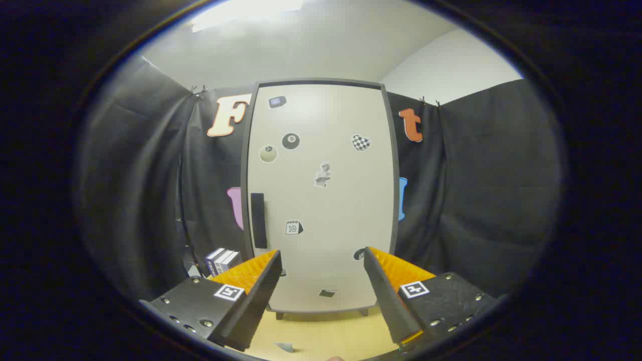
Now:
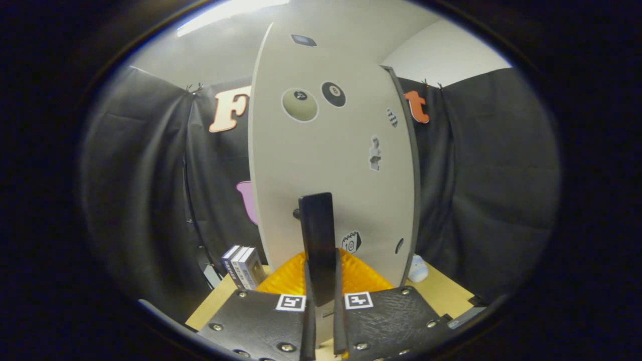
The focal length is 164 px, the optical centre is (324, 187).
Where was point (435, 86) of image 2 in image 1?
[433, 104]
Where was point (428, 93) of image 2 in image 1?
[424, 111]
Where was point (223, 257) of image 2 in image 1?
[207, 258]
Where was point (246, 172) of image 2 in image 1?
[237, 179]
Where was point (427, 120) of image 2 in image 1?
[420, 139]
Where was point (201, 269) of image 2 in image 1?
[186, 268]
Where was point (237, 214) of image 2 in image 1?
[225, 218]
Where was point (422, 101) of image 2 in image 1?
[417, 119]
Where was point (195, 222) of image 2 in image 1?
[184, 221]
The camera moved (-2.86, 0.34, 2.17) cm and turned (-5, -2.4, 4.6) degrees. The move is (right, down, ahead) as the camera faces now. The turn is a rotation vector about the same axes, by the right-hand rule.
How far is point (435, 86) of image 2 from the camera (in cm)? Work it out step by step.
Same point in image 1: (433, 104)
Lens distortion: too large to triangulate
Estimated depth ≈ 81.0 cm
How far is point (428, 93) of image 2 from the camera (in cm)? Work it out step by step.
Same point in image 1: (424, 111)
Lens distortion: too large to triangulate
Estimated depth ≈ 80.5 cm
